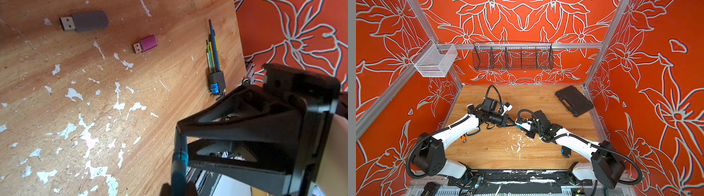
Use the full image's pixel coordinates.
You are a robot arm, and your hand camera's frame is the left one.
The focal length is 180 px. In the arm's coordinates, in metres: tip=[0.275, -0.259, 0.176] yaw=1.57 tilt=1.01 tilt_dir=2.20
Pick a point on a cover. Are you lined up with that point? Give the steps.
Cover: at (179, 191)
Spot straight below the gripper: (62, 146)
Offset right in the picture ≈ -0.006 m (measured parallel to the ground, though from here the point appears right of the landing spot)
Offset up in the picture ≈ 0.003 m
Picture right, in the arm's axes = (cos(yaw), sin(yaw)) = (cos(1.57), sin(1.57)) = (0.001, 1.000)
Picture up, in the arm's axes = (-sin(yaw), cos(yaw)) = (-1.000, 0.001)
Move = offset right × picture right + offset up × picture up = -0.006 × (0.001, 1.000) + 0.003 × (-1.000, 0.001) = (-0.003, -0.006) m
Target = tip + move = (0.275, -0.259) + (-0.003, -0.006) = (0.272, -0.265) m
Distance to move = √((-0.003)² + (-0.006)²) = 0.007 m
Lined up (within 0.02 m)? 0.007 < 0.02, so yes
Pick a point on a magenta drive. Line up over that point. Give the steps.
Magenta drive: at (145, 44)
Spot straight below the gripper: (62, 146)
Offset right in the picture ≈ 0.101 m
Offset up in the picture ≈ 0.122 m
Picture right, in the arm's axes = (cos(yaw), sin(yaw)) = (cos(1.57), sin(1.57)) = (0.001, 1.000)
Picture up, in the arm's axes = (-sin(yaw), cos(yaw)) = (-1.000, 0.001)
Move = offset right × picture right + offset up × picture up = 0.101 × (0.001, 1.000) + 0.122 × (-1.000, 0.001) = (-0.122, 0.101) m
Target = tip + move = (0.275, -0.259) + (-0.122, 0.101) = (0.153, -0.158) m
Distance to move = √((-0.122)² + 0.101²) = 0.158 m
Already lined up (within 0.02 m)? 0.158 ≥ 0.02, so no
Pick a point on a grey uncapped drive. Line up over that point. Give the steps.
Grey uncapped drive: at (85, 21)
Spot straight below the gripper: (62, 146)
Offset right in the picture ≈ 0.014 m
Offset up in the picture ≈ 0.126 m
Picture right, in the arm's axes = (cos(yaw), sin(yaw)) = (cos(1.57), sin(1.57)) = (0.001, 1.000)
Picture up, in the arm's axes = (-sin(yaw), cos(yaw)) = (-1.000, 0.001)
Move = offset right × picture right + offset up × picture up = 0.014 × (0.001, 1.000) + 0.126 × (-1.000, 0.001) = (-0.126, 0.014) m
Target = tip + move = (0.275, -0.259) + (-0.126, 0.014) = (0.149, -0.245) m
Distance to move = √((-0.126)² + 0.014²) = 0.127 m
Already lined up (within 0.02 m)? 0.127 ≥ 0.02, so no
